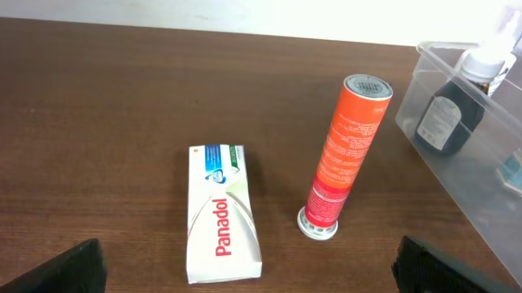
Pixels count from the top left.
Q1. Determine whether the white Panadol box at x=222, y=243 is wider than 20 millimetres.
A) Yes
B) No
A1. A) Yes

